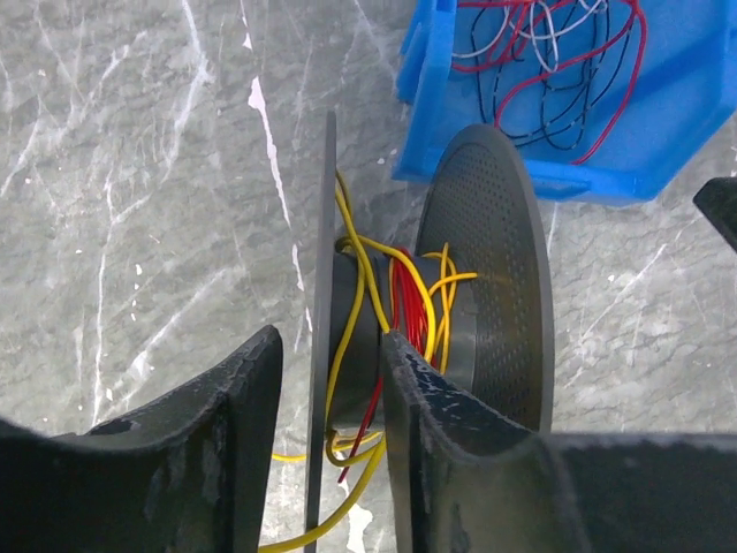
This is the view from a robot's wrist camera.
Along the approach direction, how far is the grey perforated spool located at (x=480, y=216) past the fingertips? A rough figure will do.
57 mm
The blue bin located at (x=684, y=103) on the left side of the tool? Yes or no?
no
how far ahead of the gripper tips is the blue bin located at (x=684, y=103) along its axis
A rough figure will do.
154 mm
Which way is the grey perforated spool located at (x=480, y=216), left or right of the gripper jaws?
right
